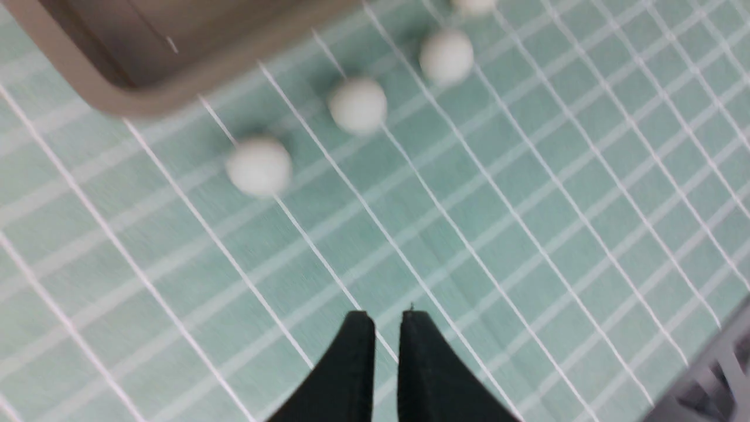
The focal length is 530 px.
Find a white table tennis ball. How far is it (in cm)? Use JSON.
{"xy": [358, 103], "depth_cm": 36.8}
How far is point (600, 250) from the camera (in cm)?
44.0
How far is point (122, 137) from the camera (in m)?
0.349
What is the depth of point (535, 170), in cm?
43.9
